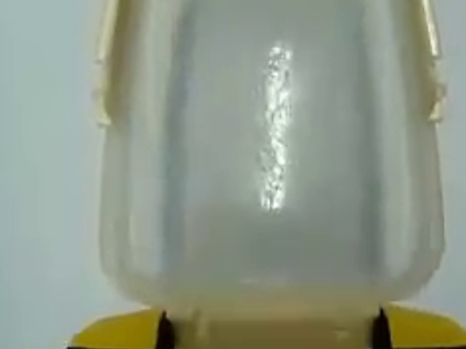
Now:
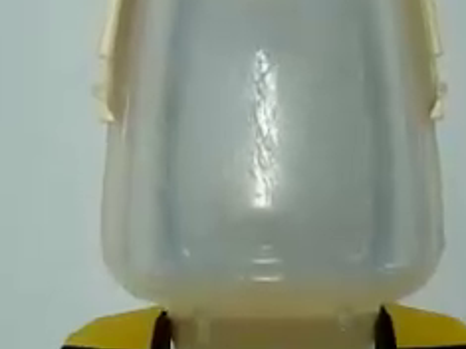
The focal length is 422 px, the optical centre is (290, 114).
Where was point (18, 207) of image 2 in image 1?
out of view
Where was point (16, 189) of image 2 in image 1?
out of view
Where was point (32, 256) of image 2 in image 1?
out of view
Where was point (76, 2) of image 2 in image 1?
out of view
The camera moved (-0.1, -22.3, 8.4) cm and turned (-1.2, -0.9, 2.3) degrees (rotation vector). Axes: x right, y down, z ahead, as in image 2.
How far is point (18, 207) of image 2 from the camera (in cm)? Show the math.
Match in image 1: out of view, so can't triangulate
Estimated depth: about 18.9 cm
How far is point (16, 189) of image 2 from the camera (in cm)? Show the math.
Match in image 1: out of view, so can't triangulate
Estimated depth: about 19.1 cm
